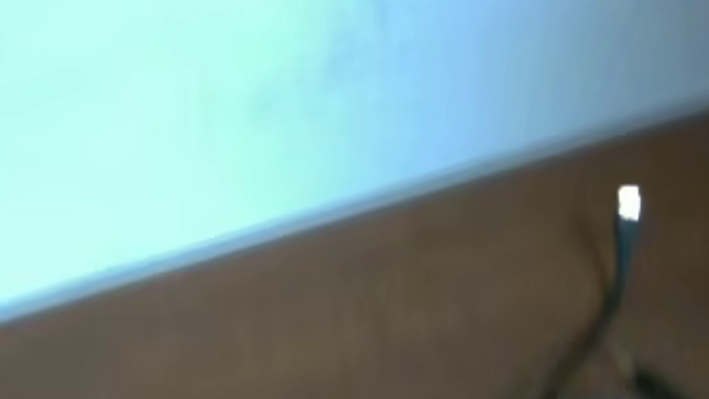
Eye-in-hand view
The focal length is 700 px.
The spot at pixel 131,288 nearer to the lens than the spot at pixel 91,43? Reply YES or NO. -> NO
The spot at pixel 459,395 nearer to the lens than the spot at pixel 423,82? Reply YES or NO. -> YES
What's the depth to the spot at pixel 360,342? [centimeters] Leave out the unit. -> 48.4
